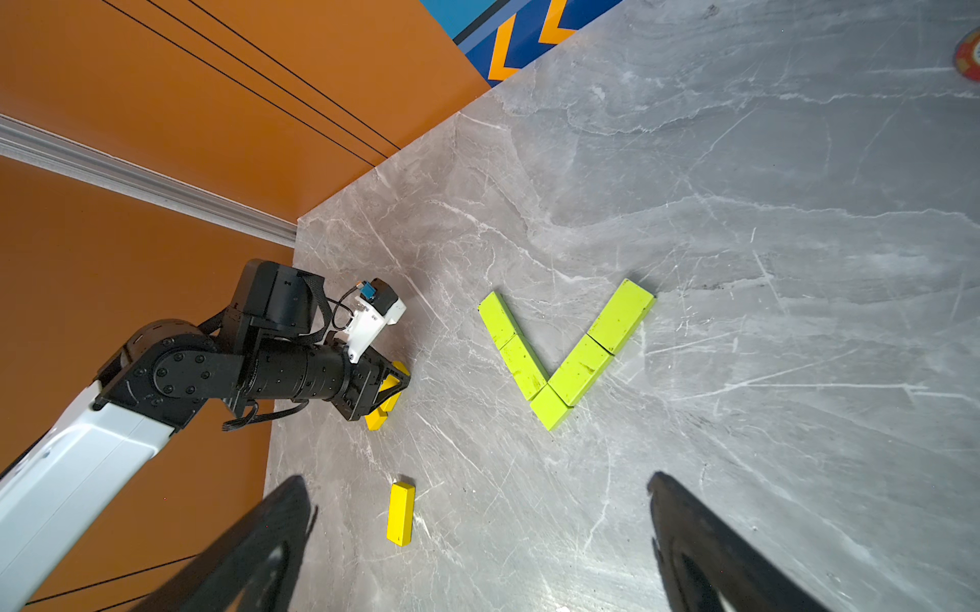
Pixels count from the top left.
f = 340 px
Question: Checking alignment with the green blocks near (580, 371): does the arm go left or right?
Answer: Right

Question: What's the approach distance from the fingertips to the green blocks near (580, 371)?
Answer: 201 millimetres

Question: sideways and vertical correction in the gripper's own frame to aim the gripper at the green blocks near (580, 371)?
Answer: Right by 93 millimetres, then down by 114 millimetres

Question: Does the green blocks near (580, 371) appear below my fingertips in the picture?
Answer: No

